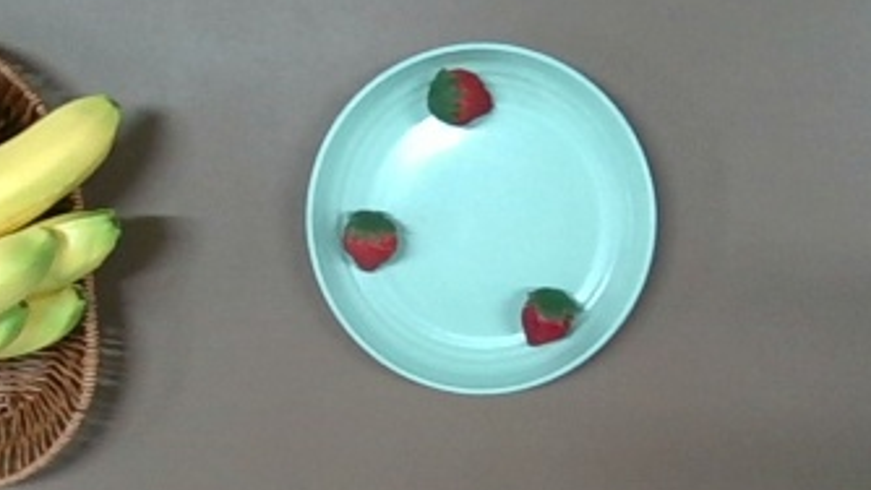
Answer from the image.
### will need to grip the plate, how wide is it
Tell me briefly.
Something like 7.8 inches.

### Depth estimate for the plate, please. Tell me briefly.
It's about 23.3 inches away.

### what depth is the small red strawberry at pixel <548, 311> at
Tell me briefly.
It's roughly 22.8 inches from the lens.

